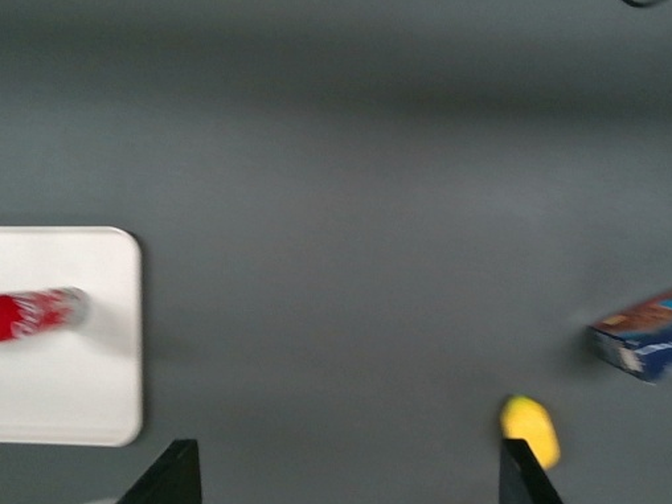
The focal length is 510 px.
The camera sees the surface at (x=590, y=70) at a depth of 57 cm.
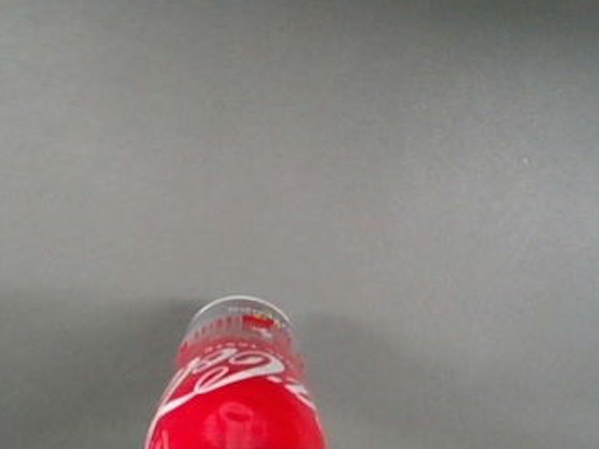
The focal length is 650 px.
The camera sees the surface at (x=321, y=379) at a depth of 34 cm.
